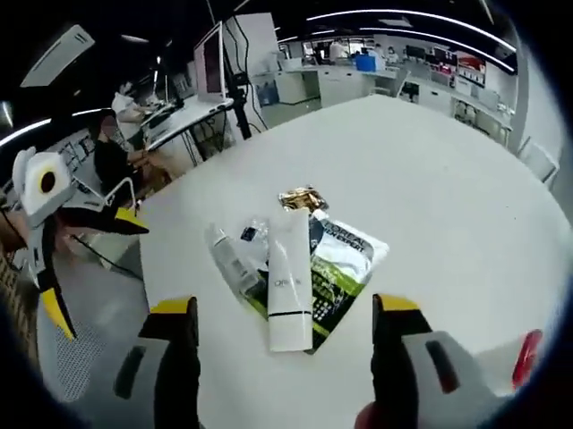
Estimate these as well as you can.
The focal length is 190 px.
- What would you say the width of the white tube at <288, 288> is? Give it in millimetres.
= 44
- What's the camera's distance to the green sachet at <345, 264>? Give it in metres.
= 0.212
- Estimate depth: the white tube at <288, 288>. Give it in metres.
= 0.176
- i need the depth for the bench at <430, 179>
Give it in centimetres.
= 29.0
